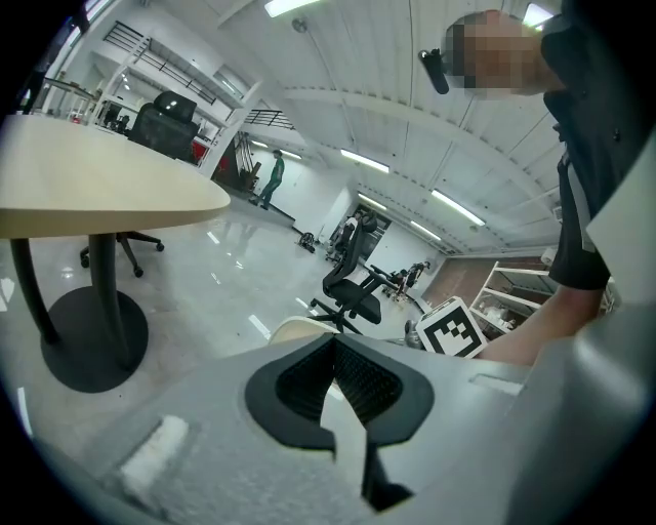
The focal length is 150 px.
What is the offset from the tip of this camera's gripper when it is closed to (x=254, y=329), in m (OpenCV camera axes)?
(-0.511, 0.429, 0.824)

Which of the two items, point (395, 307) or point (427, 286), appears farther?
point (427, 286)

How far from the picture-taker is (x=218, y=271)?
1.214m

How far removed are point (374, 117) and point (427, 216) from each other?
11.681 feet

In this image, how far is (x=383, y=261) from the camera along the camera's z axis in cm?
537.8

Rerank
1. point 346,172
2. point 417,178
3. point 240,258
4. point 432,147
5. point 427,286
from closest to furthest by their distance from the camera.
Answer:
point 240,258 → point 432,147 → point 417,178 → point 346,172 → point 427,286

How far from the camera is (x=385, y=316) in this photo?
2.696m

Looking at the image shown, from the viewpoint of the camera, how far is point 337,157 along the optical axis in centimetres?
420.9

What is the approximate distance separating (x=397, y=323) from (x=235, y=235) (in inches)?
125.37

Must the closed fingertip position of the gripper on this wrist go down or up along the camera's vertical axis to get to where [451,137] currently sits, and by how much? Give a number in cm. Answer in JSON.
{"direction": "up", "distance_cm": 157.5}

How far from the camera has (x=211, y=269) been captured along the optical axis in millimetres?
1166

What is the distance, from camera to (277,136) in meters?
4.119

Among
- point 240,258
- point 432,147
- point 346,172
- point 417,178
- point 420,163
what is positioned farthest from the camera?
point 346,172

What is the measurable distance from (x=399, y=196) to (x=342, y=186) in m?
1.803

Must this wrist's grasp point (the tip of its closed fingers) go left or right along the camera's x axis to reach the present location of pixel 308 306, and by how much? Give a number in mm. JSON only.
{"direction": "left", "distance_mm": 234}

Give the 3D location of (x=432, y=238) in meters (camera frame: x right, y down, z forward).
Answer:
(3.610, -0.701, 4.846)

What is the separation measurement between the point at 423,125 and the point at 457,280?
452.5 cm

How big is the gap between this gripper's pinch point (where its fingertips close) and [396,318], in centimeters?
332.0

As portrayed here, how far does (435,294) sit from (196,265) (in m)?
6.290

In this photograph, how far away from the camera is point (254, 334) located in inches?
35.29

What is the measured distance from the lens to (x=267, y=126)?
13.604 ft

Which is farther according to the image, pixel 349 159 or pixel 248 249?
pixel 349 159

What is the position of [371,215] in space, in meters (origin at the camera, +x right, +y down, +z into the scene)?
(0.364, -0.366, 1.282)

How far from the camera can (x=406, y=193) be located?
395.4cm

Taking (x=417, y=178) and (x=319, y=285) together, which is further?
(x=417, y=178)

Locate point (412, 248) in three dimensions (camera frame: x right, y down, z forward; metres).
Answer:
(2.971, -0.346, 5.134)

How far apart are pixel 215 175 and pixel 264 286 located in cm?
454.5
